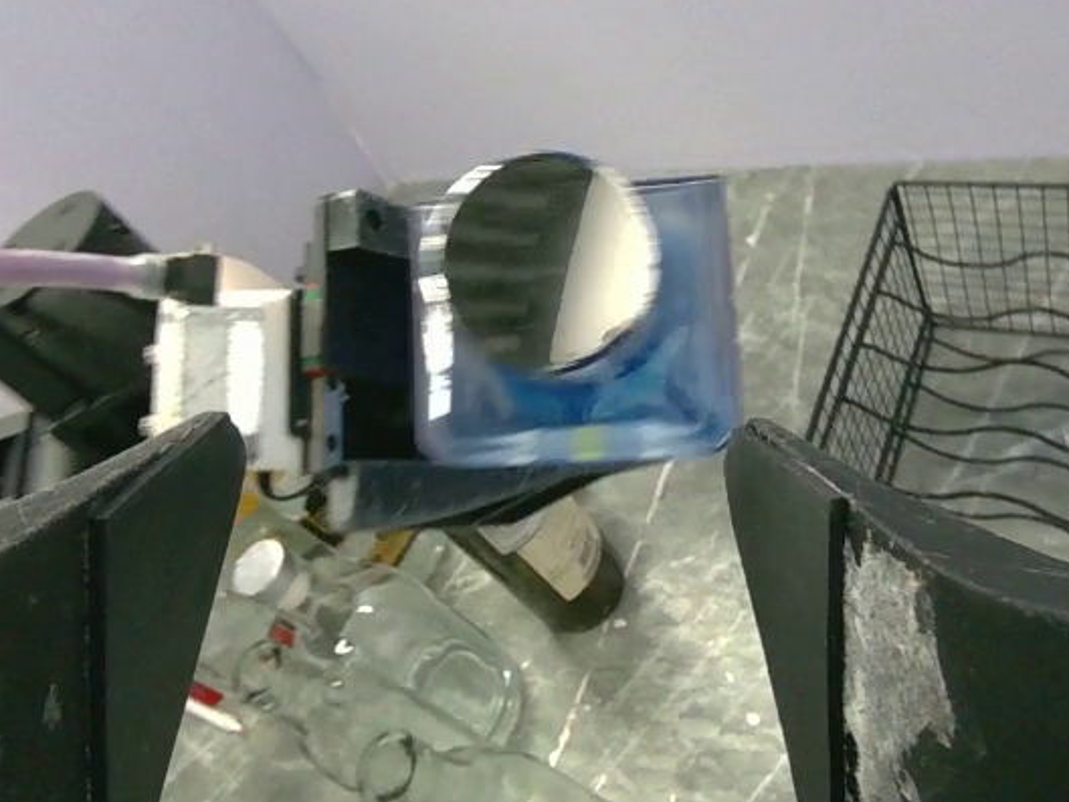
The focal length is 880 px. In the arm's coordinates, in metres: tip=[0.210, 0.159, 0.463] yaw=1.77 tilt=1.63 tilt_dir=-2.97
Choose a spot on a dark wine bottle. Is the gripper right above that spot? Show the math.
Dark wine bottle: at (546, 554)
Going straight down, the gripper lands: below the image
Error right in the image ≈ -0.145 m
Error up in the image ≈ 0.187 m
Image right, in the arm's axes = (cos(yaw), sin(yaw)) = (cos(1.77), sin(1.77)) = (-0.198, 0.980)
Image up, in the arm's axes = (-sin(yaw), cos(yaw)) = (-0.980, -0.198)
Move = error right · image right + error up · image up = -0.145 · (-0.198, 0.980) + 0.187 · (-0.980, -0.198) = (-0.155, -0.179) m
Goal = tip + move = (0.210, 0.159) + (-0.155, -0.179) = (0.055, -0.020) m
Distance to move = √((-0.155)² + (-0.179)²) = 0.237 m
Lined up (within 0.02 m)? 0.237 ≥ 0.02, so no
